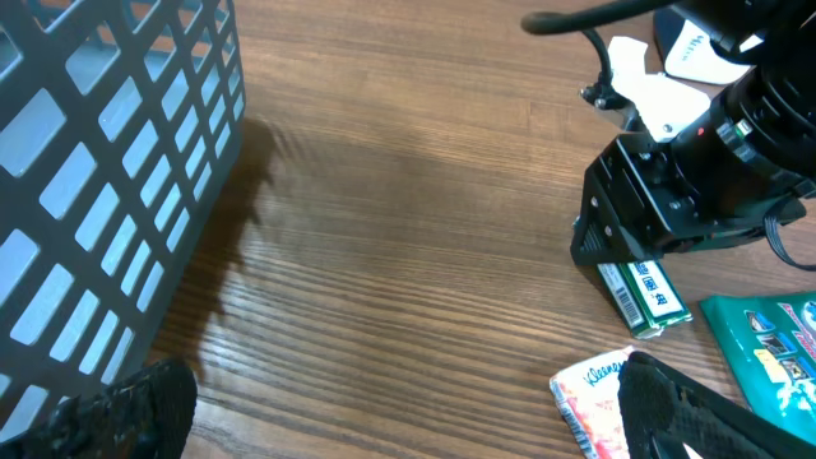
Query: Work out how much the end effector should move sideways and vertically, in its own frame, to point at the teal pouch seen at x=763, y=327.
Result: right by 24 centimetres, down by 11 centimetres
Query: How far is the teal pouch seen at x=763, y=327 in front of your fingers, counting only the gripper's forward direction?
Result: about 15 centimetres
